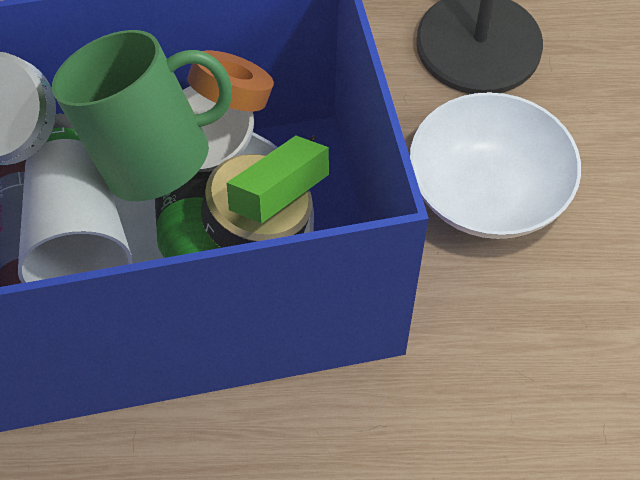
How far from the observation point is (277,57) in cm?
111.6

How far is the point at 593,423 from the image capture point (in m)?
1.06

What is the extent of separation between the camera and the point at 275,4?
105.7 cm

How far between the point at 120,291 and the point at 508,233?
1.200ft

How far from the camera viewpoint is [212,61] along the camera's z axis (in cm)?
94.1

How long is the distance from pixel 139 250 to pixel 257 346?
17.4 cm

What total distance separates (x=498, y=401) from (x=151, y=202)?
0.35m

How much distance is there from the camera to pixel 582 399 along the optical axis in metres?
1.07

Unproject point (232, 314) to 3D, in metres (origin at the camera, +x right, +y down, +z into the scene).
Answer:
(-0.065, 0.056, 0.957)

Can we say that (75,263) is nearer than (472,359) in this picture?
Yes

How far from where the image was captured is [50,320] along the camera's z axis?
906 millimetres

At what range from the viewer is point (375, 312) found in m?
1.00

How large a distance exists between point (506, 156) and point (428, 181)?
84 millimetres

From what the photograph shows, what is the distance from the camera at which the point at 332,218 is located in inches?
45.34

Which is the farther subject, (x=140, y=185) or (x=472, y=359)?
(x=472, y=359)

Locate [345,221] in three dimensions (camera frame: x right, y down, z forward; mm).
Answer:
(23, -17, 1150)

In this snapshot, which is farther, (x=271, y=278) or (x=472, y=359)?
(x=472, y=359)
